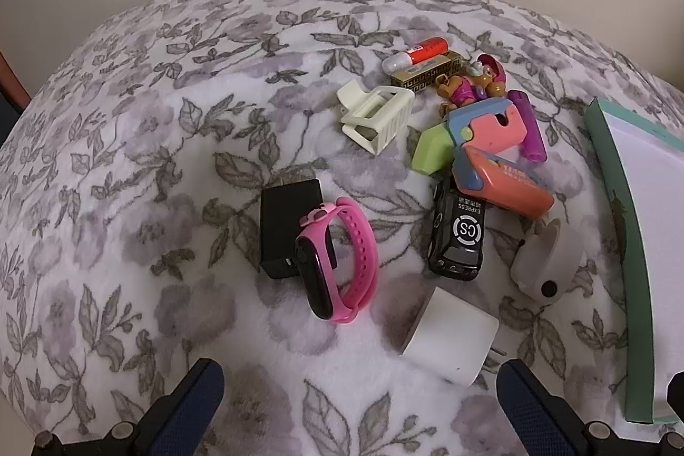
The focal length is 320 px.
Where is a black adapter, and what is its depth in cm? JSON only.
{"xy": [284, 205], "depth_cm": 18.5}
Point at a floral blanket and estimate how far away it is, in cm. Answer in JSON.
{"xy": [106, 262], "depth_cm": 20.2}
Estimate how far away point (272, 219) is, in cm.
18.1
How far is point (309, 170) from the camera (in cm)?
22.2
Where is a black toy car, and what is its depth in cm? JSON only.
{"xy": [454, 255], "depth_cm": 17.7}
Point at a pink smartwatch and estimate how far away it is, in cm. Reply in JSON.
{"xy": [328, 305], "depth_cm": 16.1}
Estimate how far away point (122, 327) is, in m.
0.19
